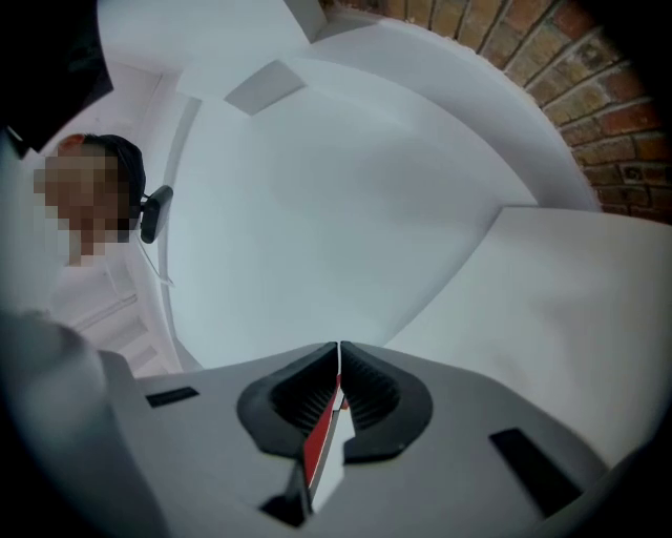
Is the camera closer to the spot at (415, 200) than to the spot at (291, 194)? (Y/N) Y
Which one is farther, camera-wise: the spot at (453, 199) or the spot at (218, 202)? spot at (218, 202)
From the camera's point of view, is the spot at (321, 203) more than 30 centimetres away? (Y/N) Y
